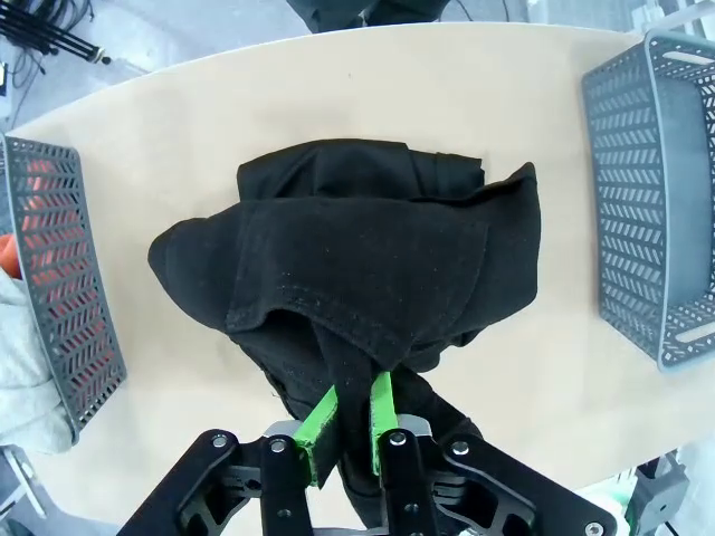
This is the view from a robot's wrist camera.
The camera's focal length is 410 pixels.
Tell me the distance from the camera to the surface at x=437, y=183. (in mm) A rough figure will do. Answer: The depth is 341 millimeters.
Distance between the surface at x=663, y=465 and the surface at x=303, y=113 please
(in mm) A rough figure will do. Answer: Estimated: 2092 millimeters.
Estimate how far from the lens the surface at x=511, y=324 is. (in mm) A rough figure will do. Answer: 401 millimeters or so.
